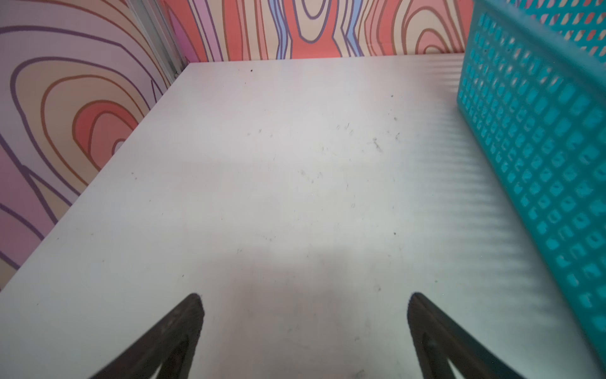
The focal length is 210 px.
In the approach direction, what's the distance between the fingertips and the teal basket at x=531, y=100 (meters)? 0.091
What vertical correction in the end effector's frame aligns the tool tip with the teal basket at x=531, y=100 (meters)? up: 0.072
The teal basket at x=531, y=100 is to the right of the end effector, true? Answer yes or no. yes
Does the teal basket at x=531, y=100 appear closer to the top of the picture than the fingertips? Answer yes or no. yes
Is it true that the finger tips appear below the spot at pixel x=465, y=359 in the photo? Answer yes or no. no
